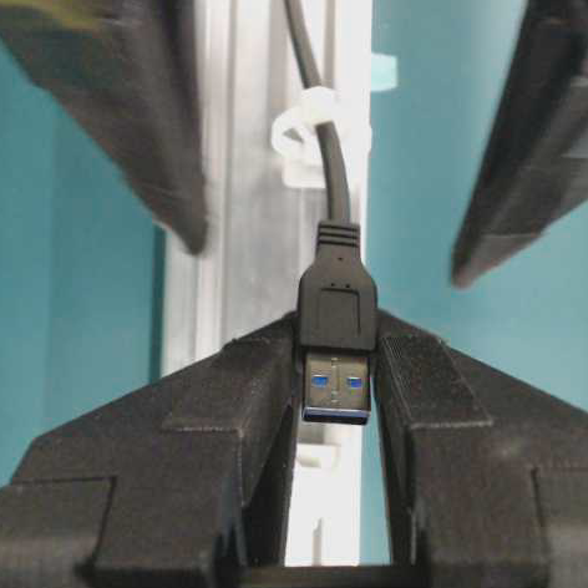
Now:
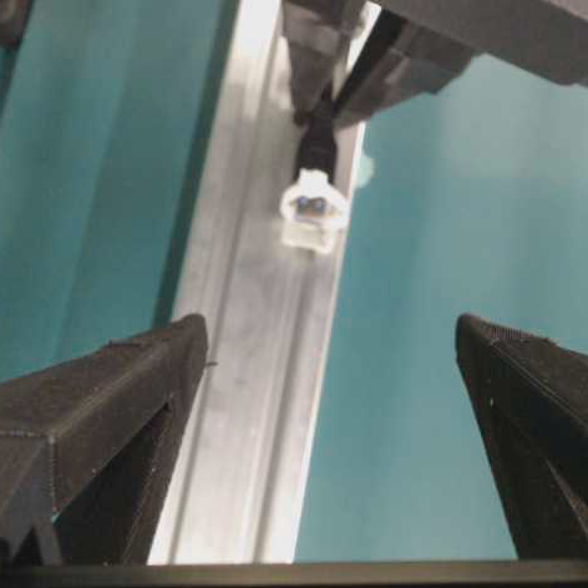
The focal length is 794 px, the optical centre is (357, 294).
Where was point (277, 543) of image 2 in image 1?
out of view
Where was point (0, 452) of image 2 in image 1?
on the gripper
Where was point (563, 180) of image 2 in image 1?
out of view
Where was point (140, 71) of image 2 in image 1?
[60, 276]
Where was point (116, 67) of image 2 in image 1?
[29, 278]
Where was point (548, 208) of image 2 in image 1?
out of view
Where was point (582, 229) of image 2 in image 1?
out of view
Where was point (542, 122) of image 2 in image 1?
out of view
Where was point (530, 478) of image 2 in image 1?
on the gripper
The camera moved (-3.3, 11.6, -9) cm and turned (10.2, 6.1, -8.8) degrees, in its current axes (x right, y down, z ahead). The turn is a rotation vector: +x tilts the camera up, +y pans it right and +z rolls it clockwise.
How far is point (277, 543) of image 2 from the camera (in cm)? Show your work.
Same point in image 1: out of view, so can't triangulate
Depth ≈ 28.8 cm
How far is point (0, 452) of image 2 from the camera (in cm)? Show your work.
Same point in image 1: it moves with the camera, so can't triangulate
Depth ≈ 7.9 cm
